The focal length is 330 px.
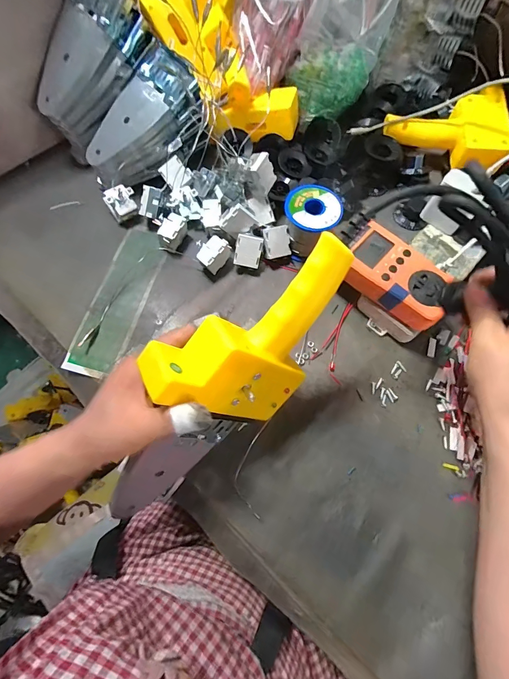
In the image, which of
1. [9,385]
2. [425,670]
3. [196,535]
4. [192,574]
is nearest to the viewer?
[425,670]

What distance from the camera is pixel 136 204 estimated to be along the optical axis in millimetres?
415

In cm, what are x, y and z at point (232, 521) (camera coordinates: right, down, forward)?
(-2.1, 17.7, 31.6)

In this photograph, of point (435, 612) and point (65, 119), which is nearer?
point (435, 612)

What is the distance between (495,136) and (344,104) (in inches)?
7.93

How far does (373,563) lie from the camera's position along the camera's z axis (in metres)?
0.306

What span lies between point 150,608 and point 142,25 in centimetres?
59.1

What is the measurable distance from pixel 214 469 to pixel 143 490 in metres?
0.068

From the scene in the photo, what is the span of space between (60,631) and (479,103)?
2.280ft

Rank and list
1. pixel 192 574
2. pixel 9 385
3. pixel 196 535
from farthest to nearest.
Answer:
1. pixel 9 385
2. pixel 196 535
3. pixel 192 574

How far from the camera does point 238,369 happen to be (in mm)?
231

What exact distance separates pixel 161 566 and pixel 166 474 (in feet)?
0.431

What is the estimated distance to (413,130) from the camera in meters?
0.447

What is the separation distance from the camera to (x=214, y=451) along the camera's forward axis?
33.0 centimetres

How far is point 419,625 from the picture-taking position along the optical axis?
293 mm

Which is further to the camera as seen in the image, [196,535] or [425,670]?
[196,535]

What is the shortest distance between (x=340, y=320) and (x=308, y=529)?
0.226m

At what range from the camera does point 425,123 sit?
44.3 cm

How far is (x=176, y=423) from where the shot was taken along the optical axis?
215 millimetres

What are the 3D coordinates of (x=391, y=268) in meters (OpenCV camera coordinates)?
(0.145, -0.075, 0.344)

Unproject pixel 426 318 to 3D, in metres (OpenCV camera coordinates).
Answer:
(0.174, -0.021, 0.328)

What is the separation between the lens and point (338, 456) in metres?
0.337
